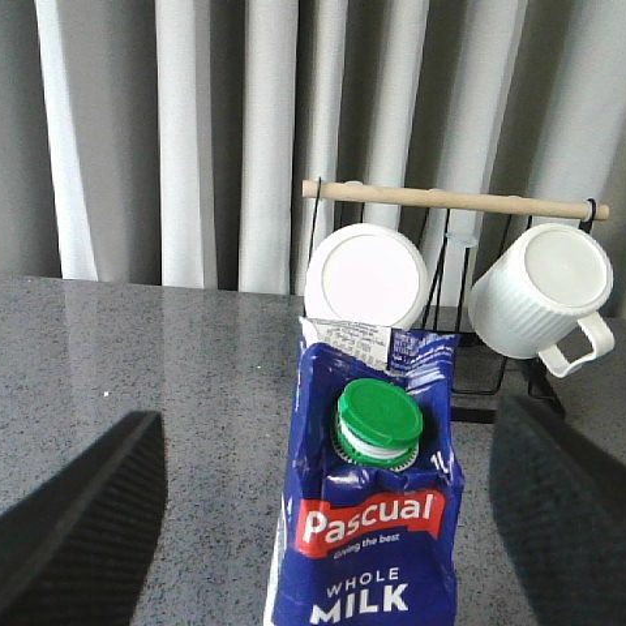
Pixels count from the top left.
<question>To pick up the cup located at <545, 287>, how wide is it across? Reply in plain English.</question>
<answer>Side to side, the width of the cup located at <545, 287> is about 0.109 m.</answer>
